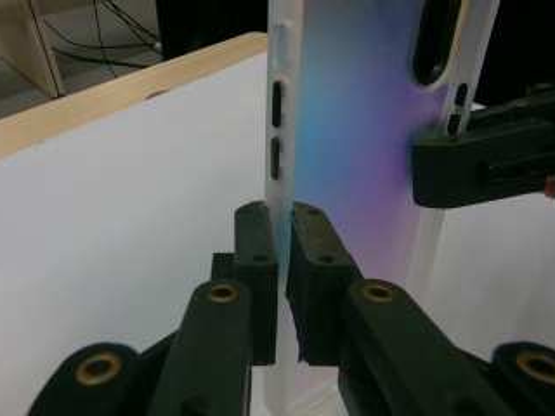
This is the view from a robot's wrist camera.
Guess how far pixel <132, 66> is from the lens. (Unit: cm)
About 166.8cm.
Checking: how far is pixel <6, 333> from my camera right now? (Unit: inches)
About 8.0in.
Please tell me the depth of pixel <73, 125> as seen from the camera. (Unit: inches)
About 15.1in.
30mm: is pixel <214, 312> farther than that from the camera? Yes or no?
Yes.
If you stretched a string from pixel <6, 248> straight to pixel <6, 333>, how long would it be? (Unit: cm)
About 6.7cm.
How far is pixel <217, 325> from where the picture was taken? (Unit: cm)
About 5.8cm.
